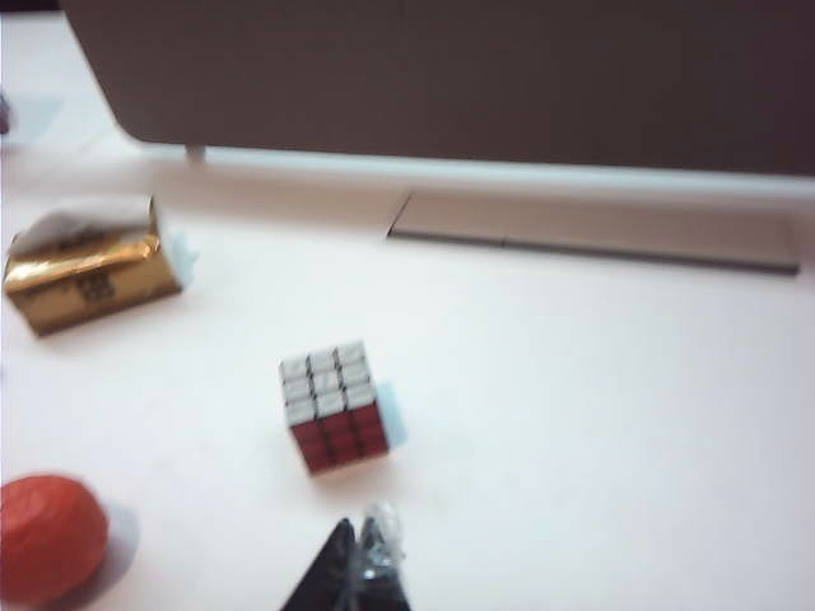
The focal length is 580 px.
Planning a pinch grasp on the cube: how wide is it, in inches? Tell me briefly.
2.2 inches
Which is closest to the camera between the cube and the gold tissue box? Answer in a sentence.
The cube is closer to the camera.
